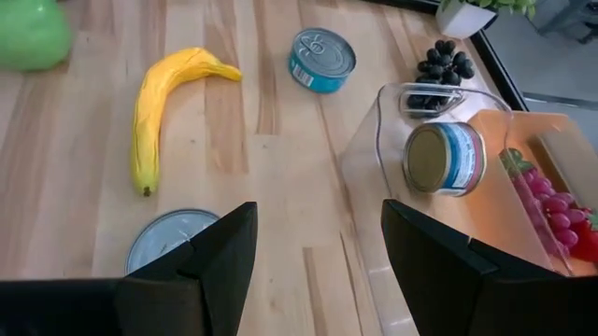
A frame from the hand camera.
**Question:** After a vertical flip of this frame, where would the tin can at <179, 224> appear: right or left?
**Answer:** left

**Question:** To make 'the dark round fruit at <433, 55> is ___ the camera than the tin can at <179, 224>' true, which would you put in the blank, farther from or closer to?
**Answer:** farther from

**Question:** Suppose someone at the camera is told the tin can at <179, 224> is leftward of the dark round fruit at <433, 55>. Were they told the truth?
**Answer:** yes

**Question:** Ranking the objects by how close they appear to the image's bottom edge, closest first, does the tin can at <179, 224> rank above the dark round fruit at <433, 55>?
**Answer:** yes

